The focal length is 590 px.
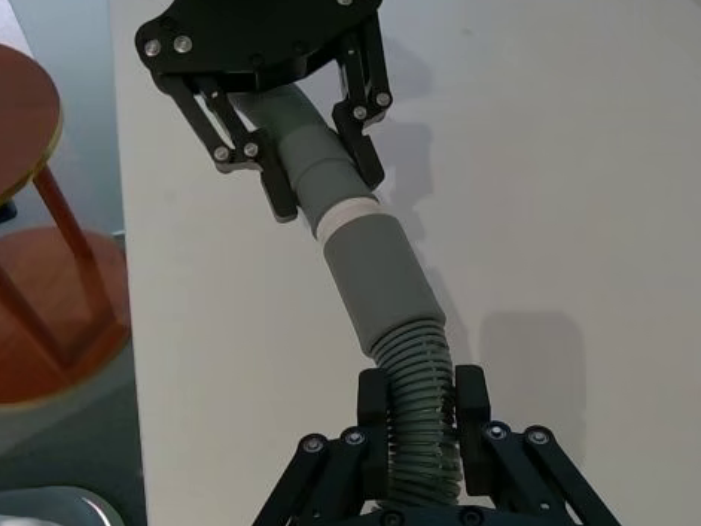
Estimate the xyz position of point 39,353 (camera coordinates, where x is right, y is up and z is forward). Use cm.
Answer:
(-55.1, -16.2, 108.0)

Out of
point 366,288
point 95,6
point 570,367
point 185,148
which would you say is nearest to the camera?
point 366,288

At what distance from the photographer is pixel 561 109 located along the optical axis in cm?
37.3

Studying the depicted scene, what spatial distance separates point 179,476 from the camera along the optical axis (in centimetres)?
26.2

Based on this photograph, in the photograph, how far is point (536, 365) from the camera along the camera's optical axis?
0.942ft

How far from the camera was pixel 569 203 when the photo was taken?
333 millimetres

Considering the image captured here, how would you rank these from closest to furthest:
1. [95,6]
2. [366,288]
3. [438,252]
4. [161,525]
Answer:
1. [366,288]
2. [161,525]
3. [438,252]
4. [95,6]

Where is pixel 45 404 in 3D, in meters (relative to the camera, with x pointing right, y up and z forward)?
(-0.529, -0.246, 1.056)

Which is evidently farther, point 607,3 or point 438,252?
point 607,3

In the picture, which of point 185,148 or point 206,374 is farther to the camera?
point 185,148

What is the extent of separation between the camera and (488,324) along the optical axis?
300 millimetres

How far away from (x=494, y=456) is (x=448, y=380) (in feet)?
0.09

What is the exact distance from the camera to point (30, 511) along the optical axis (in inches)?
33.01

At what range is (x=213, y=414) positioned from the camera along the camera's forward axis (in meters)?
0.28

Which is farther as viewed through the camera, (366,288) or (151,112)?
(151,112)

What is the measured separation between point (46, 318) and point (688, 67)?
3.640ft

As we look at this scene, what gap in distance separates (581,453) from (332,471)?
17.0 centimetres

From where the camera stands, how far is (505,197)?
0.34 metres

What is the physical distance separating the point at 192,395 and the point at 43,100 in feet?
2.35

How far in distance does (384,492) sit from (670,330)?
0.697 ft

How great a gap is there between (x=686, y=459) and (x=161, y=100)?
14.49 inches

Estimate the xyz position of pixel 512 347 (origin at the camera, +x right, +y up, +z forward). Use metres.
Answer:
(0.083, -0.043, 0.293)

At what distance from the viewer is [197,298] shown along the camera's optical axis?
31.5 centimetres
